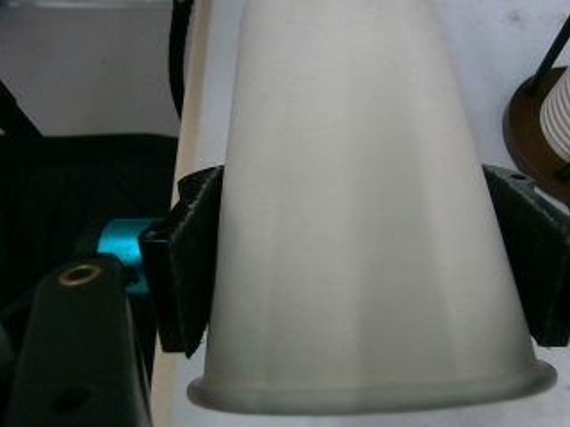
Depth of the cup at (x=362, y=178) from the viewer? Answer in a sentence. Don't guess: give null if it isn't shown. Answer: Seen from the camera, the cup at (x=362, y=178) lies at a depth of 6.7 cm.
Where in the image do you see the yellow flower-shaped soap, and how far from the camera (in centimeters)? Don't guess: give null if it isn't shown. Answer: null
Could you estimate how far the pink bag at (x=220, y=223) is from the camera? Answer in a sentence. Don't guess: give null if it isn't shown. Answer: null
